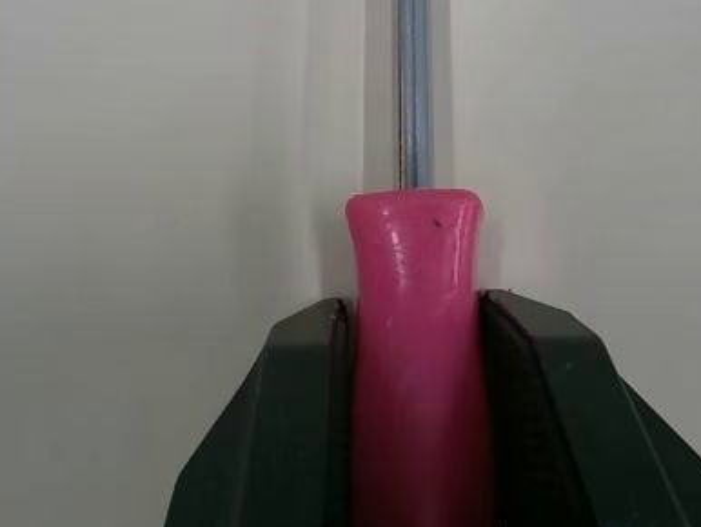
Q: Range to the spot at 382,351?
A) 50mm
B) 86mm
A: B)
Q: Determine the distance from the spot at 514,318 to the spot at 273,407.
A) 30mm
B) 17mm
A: A)
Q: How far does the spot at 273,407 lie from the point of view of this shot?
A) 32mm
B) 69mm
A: B)
